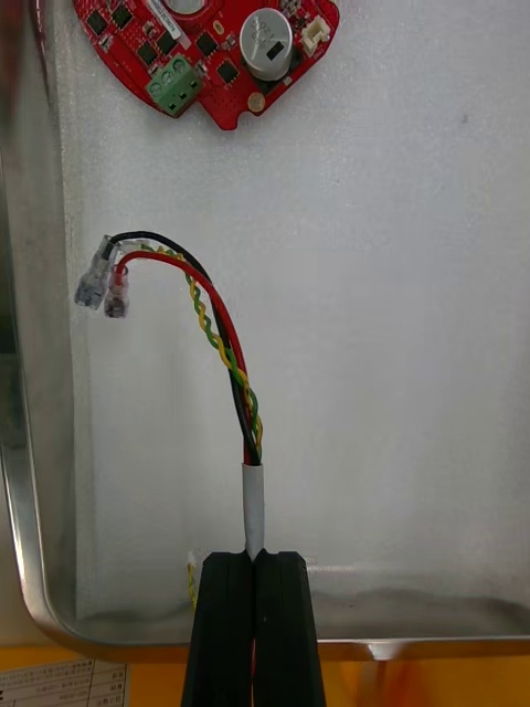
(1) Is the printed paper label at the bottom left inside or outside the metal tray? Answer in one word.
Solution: outside
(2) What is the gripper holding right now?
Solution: a wire harness
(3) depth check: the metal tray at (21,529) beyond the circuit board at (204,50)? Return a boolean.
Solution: true
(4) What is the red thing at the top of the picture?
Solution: a circuit board
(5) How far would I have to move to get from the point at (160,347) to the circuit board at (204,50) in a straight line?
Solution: 0.106 m
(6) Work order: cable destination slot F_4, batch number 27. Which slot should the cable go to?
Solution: The cable should go to slot F_4.
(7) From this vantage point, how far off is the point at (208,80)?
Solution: 0.147 m
